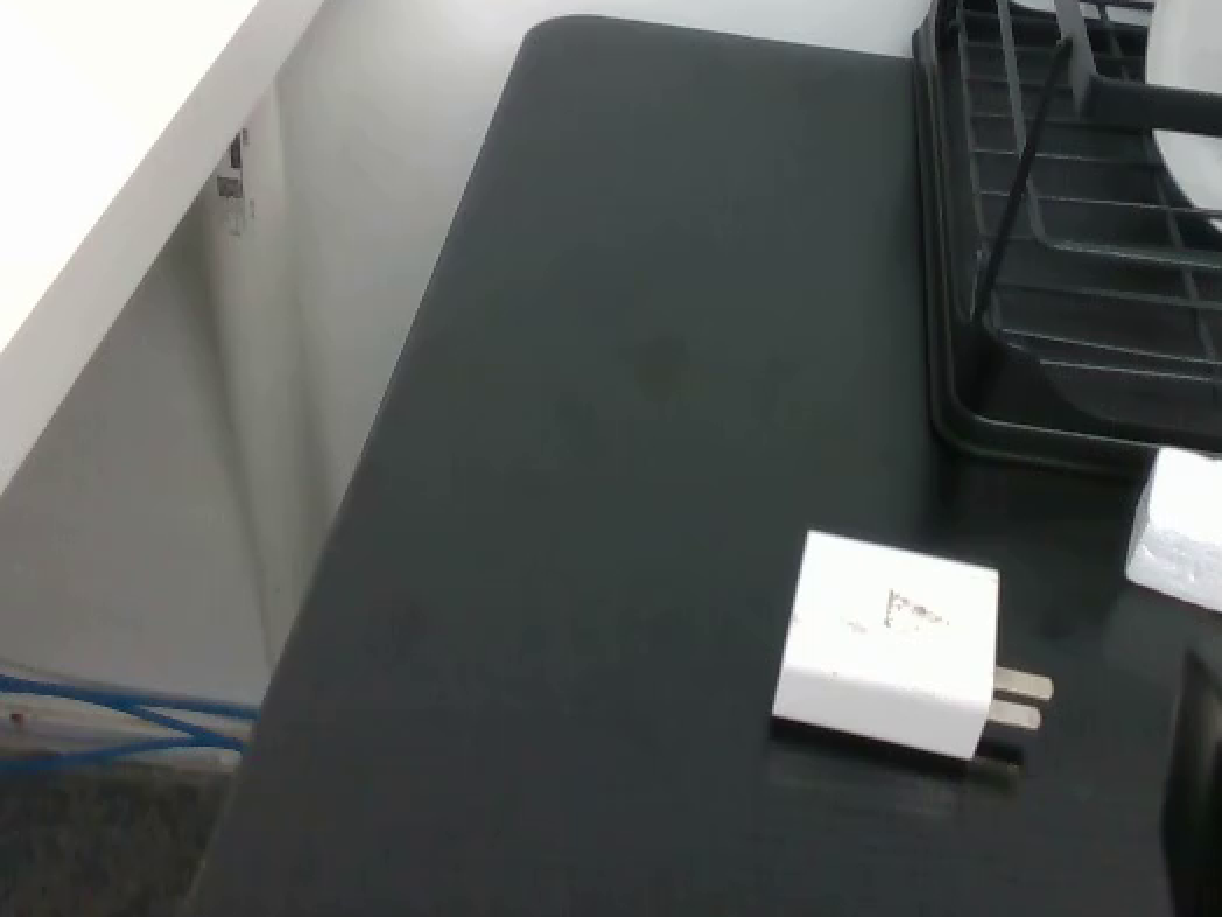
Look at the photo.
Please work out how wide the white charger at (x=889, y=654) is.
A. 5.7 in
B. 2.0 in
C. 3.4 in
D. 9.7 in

B

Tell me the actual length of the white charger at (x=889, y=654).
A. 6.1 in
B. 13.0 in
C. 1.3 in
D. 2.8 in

D

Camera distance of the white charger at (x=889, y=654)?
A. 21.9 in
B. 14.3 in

B

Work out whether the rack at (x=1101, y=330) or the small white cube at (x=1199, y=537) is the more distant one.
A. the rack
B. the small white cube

A

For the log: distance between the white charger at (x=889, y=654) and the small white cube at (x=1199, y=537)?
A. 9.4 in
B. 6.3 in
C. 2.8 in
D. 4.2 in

D

